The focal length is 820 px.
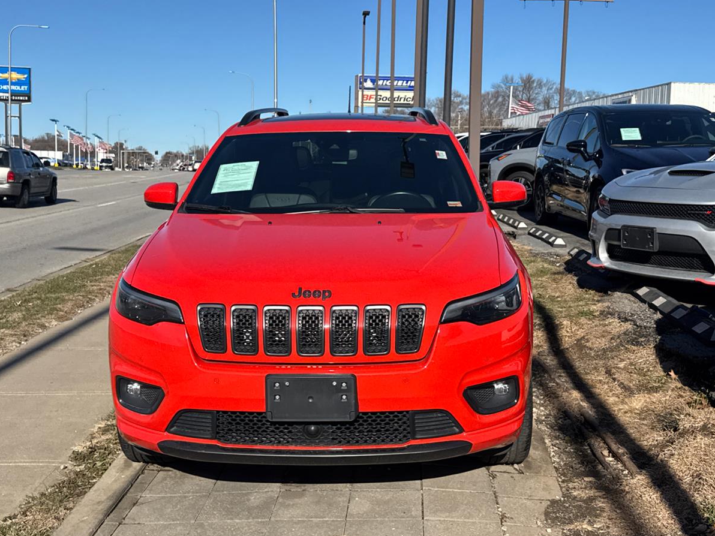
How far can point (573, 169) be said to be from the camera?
1076cm

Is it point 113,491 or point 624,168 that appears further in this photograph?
point 624,168

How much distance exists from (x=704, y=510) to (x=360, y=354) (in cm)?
159

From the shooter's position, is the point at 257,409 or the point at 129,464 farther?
the point at 129,464

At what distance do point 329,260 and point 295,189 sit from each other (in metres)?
1.35

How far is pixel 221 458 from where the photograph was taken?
3416 mm

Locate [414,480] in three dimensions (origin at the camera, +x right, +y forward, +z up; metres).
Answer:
(0.27, 3.93, -1.02)

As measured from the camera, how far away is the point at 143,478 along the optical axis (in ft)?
13.0

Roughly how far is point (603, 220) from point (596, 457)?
10.4 ft

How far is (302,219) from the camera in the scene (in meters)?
4.32

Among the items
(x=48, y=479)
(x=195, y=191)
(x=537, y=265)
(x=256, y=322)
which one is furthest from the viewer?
(x=537, y=265)

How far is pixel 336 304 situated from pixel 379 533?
97 centimetres

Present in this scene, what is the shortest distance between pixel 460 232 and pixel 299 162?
1.41 meters

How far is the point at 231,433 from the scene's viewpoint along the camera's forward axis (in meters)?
3.41

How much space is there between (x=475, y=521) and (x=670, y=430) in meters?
1.46

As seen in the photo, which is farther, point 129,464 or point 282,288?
point 129,464

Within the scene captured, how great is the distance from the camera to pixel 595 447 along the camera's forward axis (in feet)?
14.0

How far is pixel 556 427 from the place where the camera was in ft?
15.4

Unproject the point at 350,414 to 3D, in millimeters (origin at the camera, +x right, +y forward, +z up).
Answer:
(-30, 3300, -592)

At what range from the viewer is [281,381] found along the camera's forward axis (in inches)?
129

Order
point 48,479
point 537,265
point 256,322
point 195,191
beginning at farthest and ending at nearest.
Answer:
point 537,265, point 195,191, point 48,479, point 256,322

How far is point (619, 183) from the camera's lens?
702cm

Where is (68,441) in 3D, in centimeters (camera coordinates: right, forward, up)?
(-157, 444, -94)
